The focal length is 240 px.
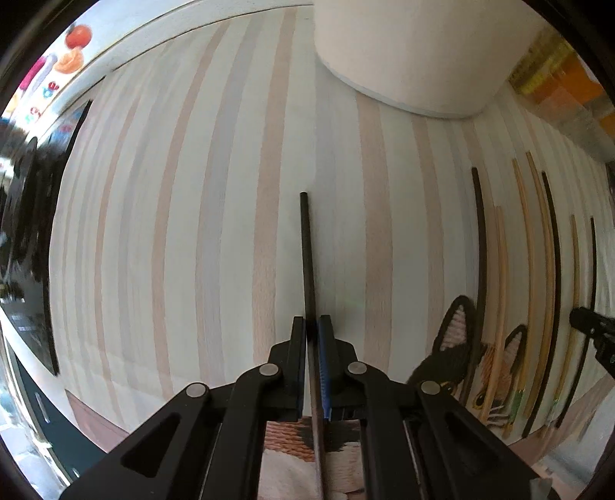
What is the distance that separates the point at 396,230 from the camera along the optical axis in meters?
0.14

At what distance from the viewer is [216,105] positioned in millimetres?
161

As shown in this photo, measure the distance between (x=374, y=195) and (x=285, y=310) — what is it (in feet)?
0.30

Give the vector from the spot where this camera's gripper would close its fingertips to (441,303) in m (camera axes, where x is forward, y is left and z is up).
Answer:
(0.003, -0.083, 0.002)

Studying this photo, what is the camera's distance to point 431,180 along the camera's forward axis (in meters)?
0.14

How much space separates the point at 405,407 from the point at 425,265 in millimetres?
96

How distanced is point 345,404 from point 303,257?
9.0 cm

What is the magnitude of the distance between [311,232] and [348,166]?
0.165ft

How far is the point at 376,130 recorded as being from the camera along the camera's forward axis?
14.8 centimetres

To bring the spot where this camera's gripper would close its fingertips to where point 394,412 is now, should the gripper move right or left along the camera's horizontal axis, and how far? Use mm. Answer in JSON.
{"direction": "right", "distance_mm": 24}

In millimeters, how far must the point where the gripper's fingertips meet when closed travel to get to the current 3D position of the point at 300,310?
9

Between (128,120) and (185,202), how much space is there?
0.502 ft

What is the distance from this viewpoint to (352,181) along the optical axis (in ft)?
0.47

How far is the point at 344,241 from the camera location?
14.1cm

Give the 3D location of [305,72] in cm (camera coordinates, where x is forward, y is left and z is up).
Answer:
(15.9, 0.5, 15.3)

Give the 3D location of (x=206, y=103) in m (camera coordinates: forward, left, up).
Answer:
(0.161, 0.092, 0.130)

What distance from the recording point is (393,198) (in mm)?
142

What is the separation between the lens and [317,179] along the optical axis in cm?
14.6

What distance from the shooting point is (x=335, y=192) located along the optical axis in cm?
14.4

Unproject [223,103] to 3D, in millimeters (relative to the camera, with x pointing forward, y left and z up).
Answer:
(161, 75, 126)

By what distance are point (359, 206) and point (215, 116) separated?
0.14m

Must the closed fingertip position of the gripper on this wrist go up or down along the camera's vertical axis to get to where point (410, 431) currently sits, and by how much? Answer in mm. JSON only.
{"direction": "down", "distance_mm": 25}
